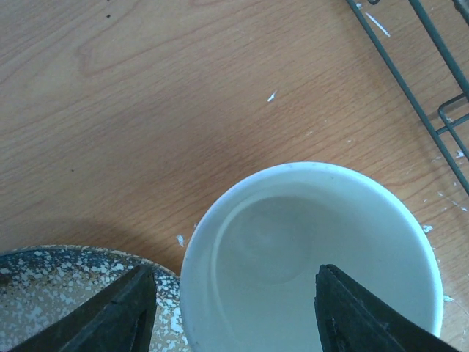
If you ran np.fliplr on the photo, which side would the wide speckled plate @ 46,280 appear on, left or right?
Right
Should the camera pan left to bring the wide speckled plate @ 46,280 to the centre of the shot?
Yes
